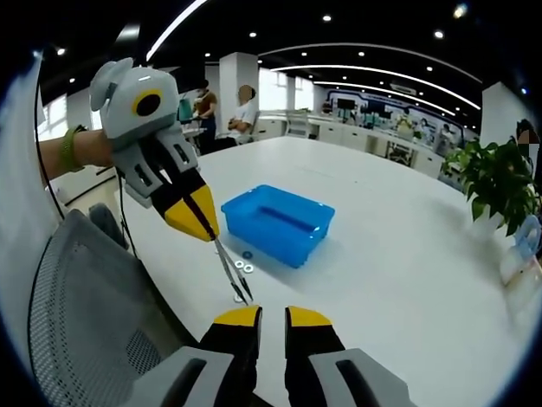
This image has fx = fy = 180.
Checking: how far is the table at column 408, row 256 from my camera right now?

0.27 meters

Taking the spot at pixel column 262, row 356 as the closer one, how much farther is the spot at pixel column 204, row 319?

0.04 meters

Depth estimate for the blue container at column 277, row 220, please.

0.36 meters

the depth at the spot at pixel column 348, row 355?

0.04 meters

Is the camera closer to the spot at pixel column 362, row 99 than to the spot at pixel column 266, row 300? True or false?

false

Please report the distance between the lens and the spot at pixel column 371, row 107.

4.39 meters

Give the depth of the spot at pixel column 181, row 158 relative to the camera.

0.16 meters

